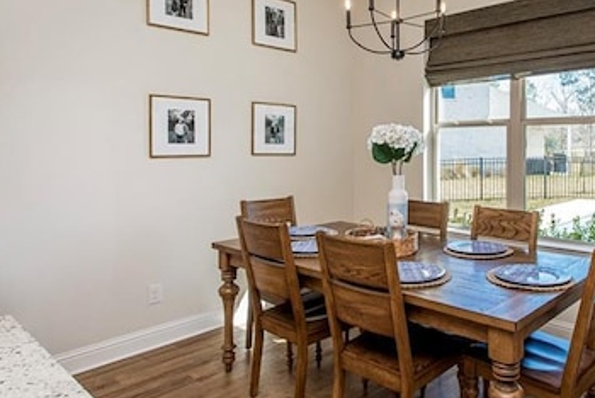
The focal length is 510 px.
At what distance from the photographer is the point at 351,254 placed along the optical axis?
6.36ft

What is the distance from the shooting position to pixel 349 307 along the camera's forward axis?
80.8 inches

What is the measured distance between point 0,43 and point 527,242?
2964 millimetres

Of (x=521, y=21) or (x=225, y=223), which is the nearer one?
(x=521, y=21)

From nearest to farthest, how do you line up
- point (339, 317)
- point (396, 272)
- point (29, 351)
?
point (29, 351) < point (396, 272) < point (339, 317)

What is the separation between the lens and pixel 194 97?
3574mm

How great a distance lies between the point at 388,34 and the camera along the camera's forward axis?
166 inches

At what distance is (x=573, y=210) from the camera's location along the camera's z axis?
3080 millimetres

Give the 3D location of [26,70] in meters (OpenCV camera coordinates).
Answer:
(-1.42, -0.70, 3.01)

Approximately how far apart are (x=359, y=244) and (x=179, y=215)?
1989mm

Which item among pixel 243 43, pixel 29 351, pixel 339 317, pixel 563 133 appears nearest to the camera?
pixel 29 351

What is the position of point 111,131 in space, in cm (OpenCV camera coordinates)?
(-109, -42, 330)

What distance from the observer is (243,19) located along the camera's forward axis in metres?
3.76

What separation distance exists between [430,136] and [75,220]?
250 centimetres

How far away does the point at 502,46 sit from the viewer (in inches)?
128

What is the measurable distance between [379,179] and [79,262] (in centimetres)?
224

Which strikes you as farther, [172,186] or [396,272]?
[172,186]

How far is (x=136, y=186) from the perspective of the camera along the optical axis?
11.2 feet

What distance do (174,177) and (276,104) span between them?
3.16 ft

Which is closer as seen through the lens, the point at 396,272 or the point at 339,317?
the point at 396,272

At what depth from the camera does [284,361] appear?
3170 mm

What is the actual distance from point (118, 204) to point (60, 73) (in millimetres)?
816

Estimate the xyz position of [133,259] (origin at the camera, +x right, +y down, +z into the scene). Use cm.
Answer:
(-99, 36, 346)
